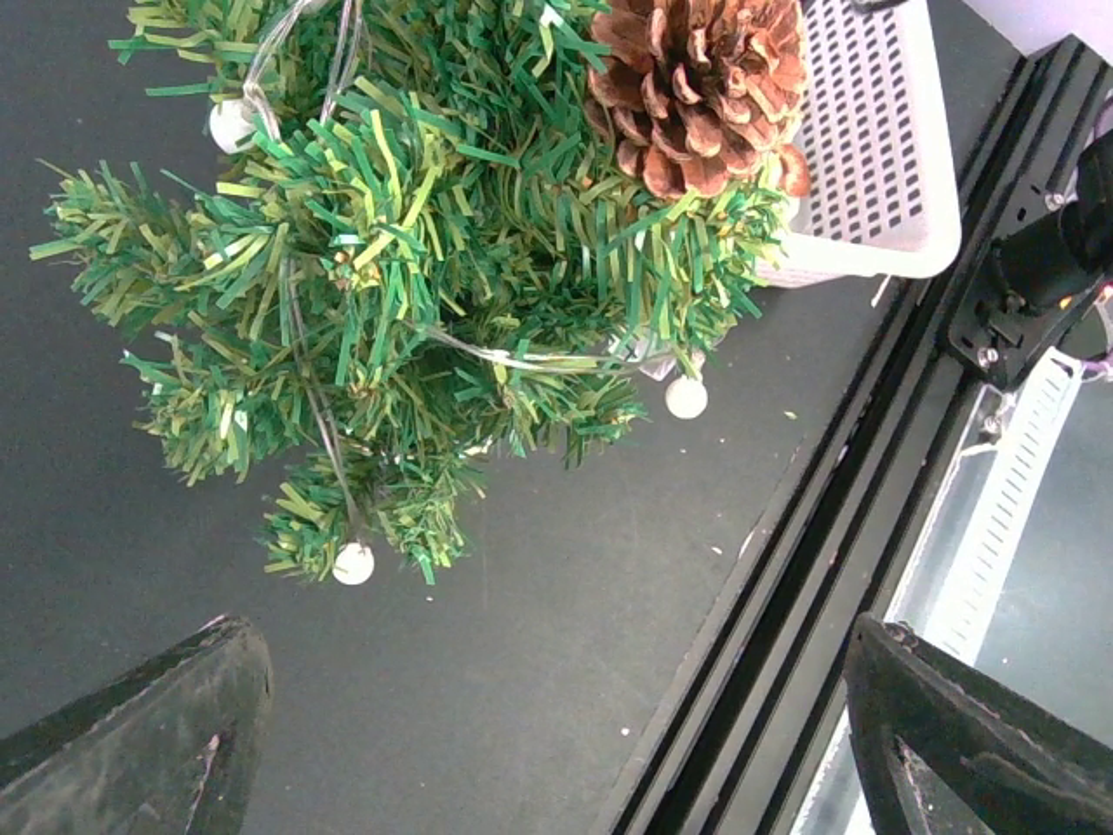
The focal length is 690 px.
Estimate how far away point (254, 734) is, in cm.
9.1
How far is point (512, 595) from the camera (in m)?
0.367
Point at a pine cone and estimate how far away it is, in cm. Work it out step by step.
Position in the image: (701, 86)
Edge pixels: (592, 99), (802, 99)
Apparent span = 802 - 592 = 210 px
Physical span ≈ 4.0 cm
Distance from the camera = focal length × physical span / apparent span = 690 × 4.0 / 210 = 13.1 cm
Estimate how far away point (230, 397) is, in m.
0.170
